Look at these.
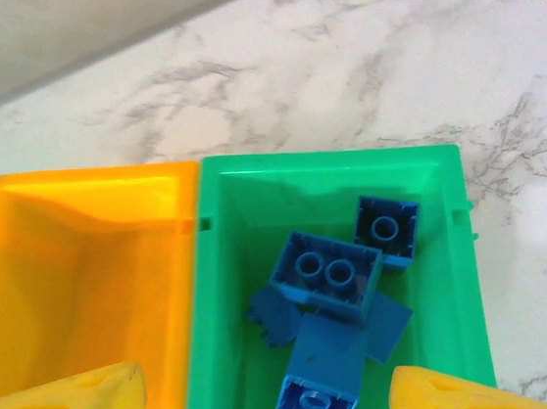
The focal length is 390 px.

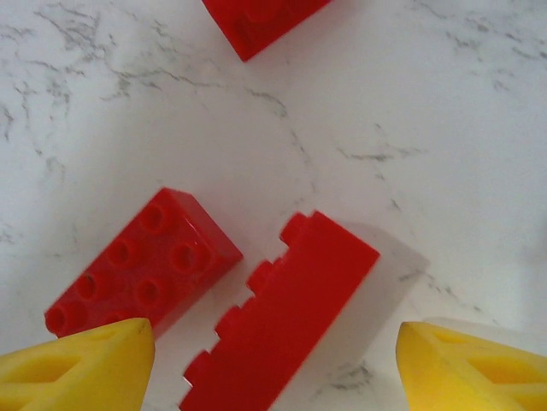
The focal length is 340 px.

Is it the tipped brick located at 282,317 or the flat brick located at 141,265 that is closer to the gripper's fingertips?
tipped brick
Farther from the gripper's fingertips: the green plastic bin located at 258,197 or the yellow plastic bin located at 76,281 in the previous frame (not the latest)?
yellow plastic bin
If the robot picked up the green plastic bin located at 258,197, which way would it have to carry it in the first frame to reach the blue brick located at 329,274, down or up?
down
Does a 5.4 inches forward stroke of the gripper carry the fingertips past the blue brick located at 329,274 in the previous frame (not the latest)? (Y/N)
Y
